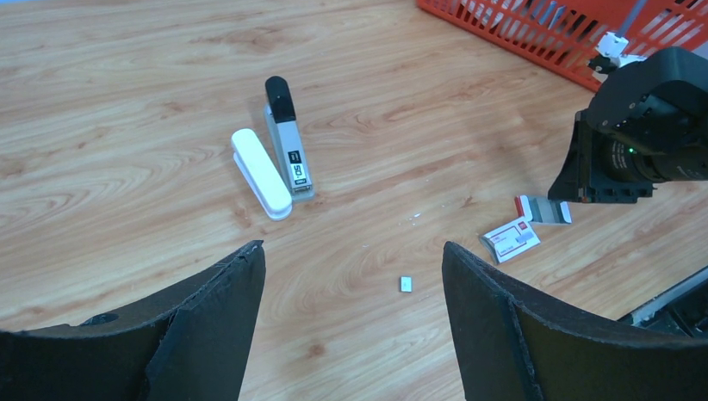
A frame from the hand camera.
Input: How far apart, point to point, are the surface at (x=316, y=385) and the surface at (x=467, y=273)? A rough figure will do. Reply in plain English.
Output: The estimated distance from the surface at (x=467, y=273) to the surface at (x=316, y=385) is 302 millimetres.
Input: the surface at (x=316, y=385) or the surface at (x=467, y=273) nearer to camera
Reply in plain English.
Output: Weighing the surface at (x=316, y=385) against the surface at (x=467, y=273) for camera distance, the nearer is the surface at (x=467, y=273).
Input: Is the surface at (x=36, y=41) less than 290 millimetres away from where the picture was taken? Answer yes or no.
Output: no
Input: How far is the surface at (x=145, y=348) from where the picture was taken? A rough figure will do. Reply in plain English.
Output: The surface at (x=145, y=348) appears at a camera distance of 63 millimetres.
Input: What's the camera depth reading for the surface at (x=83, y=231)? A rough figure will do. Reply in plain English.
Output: Looking through the camera, the surface at (x=83, y=231) is about 395 millimetres away.
